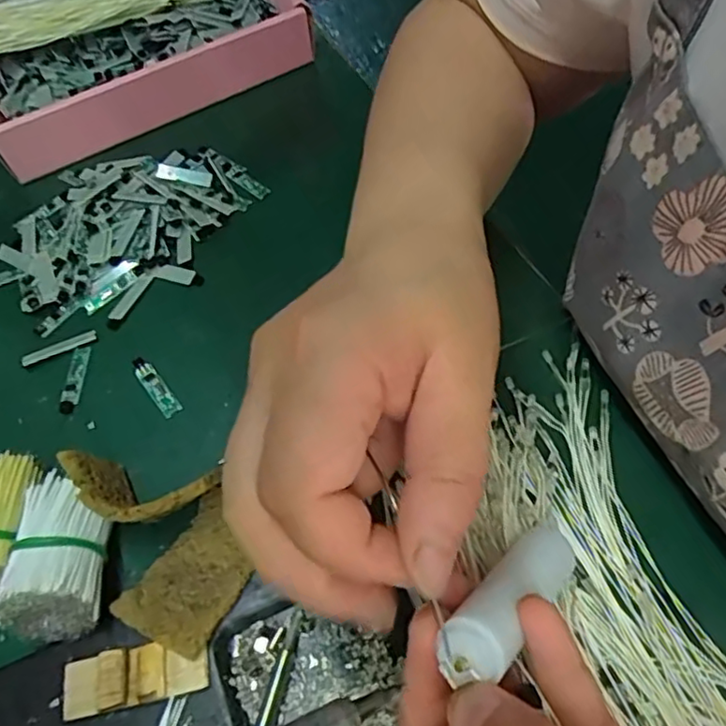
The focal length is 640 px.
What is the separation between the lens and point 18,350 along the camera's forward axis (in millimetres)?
327

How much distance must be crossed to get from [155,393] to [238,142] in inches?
7.34

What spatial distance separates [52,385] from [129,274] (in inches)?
2.74

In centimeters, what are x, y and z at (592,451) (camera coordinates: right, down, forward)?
(9.5, 3.6, 26.9)

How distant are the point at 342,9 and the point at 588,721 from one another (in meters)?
2.22

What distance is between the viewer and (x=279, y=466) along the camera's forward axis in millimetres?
151

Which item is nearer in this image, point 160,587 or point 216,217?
point 160,587

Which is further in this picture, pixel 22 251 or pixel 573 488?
pixel 22 251

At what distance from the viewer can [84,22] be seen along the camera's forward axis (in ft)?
1.36

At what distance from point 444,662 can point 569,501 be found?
0.12 metres

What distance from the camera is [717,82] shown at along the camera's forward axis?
19.9 cm

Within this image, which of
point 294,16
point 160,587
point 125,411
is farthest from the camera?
point 294,16

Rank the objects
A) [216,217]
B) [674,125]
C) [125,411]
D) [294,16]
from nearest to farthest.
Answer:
[674,125]
[125,411]
[216,217]
[294,16]

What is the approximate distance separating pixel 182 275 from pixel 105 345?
0.172ft

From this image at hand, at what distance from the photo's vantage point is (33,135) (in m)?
0.37

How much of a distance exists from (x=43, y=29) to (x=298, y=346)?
0.38 metres

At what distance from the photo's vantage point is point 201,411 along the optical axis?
30.0 cm

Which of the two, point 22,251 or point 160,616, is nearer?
point 160,616

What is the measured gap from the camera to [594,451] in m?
0.27

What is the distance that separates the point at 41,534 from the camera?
0.790ft

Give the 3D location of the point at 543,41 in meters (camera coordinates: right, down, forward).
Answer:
(0.082, -0.146, 0.282)

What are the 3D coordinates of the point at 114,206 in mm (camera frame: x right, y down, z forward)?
(-142, -90, 363)

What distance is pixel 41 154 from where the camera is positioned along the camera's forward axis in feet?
1.26
